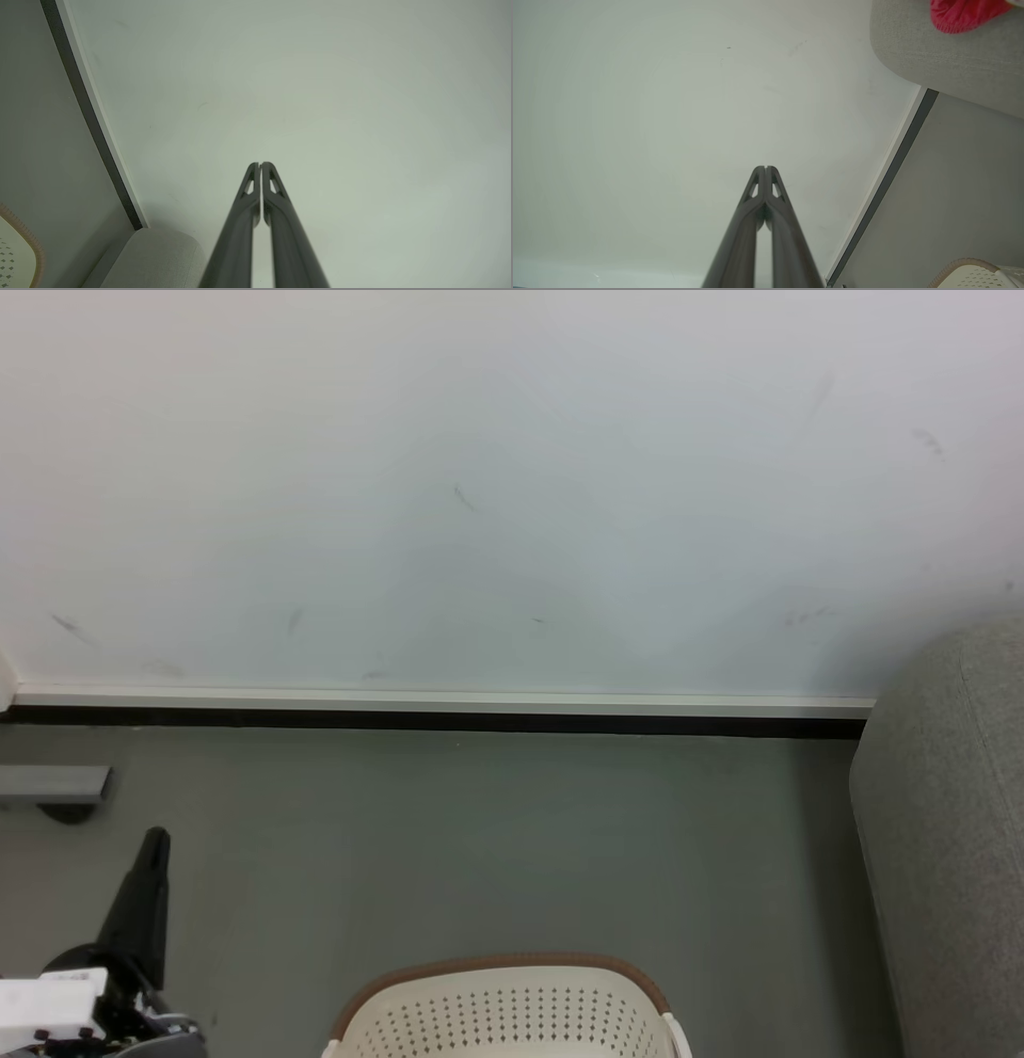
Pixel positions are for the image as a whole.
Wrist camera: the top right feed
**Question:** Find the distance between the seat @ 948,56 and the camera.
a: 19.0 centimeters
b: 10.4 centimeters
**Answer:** a

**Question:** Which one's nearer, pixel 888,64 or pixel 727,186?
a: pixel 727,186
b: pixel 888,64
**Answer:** b

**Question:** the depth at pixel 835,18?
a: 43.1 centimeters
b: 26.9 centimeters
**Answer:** a

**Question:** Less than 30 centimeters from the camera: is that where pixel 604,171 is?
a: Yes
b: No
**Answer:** b

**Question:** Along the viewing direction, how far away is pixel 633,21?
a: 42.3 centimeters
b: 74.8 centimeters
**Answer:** a

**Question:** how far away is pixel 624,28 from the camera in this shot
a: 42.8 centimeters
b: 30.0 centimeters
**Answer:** a

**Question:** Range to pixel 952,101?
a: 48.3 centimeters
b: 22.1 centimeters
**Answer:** a

